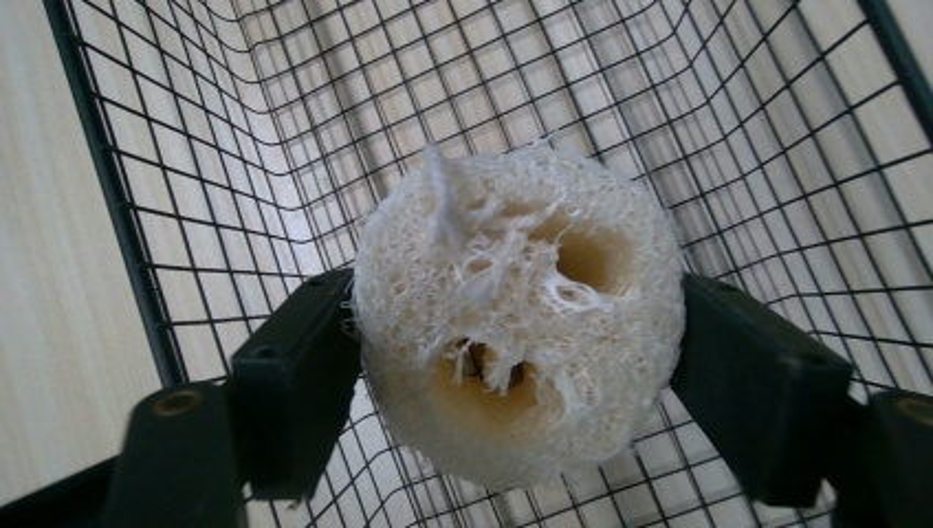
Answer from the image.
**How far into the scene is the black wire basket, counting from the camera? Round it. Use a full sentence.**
The camera is separated from the black wire basket by 18 cm.

